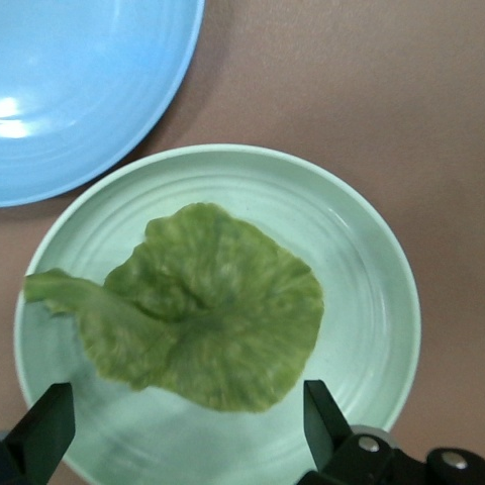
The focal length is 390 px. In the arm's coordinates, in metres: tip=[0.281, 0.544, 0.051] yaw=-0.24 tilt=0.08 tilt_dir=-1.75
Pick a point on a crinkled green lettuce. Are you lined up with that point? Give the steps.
Crinkled green lettuce: pixel (209, 313)
Where the gripper would land: (193, 343)
Error right in the picture ≈ 0.009 m
Error up in the picture ≈ 0.015 m
Picture right, in the arm's axes = (cos(yaw), sin(yaw)) = (cos(-0.24), sin(-0.24)) = (0.971, -0.238)
Picture up, in the arm's axes = (-sin(yaw), cos(yaw)) = (0.238, 0.971)
Move = error right × picture right + error up × picture up = 0.009 × (0.971, -0.238) + 0.015 × (0.238, 0.971) = (0.012, 0.012) m
New position = tip + move = (0.281, 0.544) + (0.012, 0.012) = (0.293, 0.556) m
Length of the move = √(0.012² + 0.012²) = 0.017 m
Lined up (within 0.02 m)? 0.017 < 0.02, so yes
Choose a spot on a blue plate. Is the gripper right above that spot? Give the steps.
Blue plate: pixel (21, 98)
Where the gripper would land: (193, 343)
Error right in the picture ≈ -0.079 m
Error up in the picture ≈ 0.124 m
Picture right, in the arm's axes = (cos(yaw), sin(yaw)) = (cos(-0.24), sin(-0.24)) = (0.971, -0.238)
Picture up, in the arm's axes = (-sin(yaw), cos(yaw)) = (0.238, 0.971)
Move = error right × picture right + error up × picture up = -0.079 × (0.971, -0.238) + 0.124 × (0.238, 0.971) = (-0.047, 0.139) m
New position = tip + move = (0.281, 0.544) + (-0.047, 0.139) = (0.234, 0.683) m
Length of the move = √((-0.047)² + 0.139²) = 0.147 m
Lined up (within 0.02 m)? 0.147 ≥ 0.02, so no
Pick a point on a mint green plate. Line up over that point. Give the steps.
Mint green plate: pixel (147, 437)
Where the gripper would land: (193, 343)
Error right in the picture ≈ -0.028 m
Error up in the picture ≈ -0.056 m
Picture right, in the arm's axes = (cos(yaw), sin(yaw)) = (cos(-0.24), sin(-0.24)) = (0.971, -0.238)
Picture up, in the arm's axes = (-sin(yaw), cos(yaw)) = (0.238, 0.971)
Move = error right × picture right + error up × picture up = -0.028 × (0.971, -0.238) + (-0.056) × (0.238, 0.971) = (-0.041, -0.048) m
New position = tip + move = (0.281, 0.544) + (-0.041, -0.048) = (0.240, 0.496) m
Length of the move = √((-0.041)² + (-0.048)²) = 0.063 m
Lined up to begin with (within 0.02 m)? 0.063 ≥ 0.02, so no
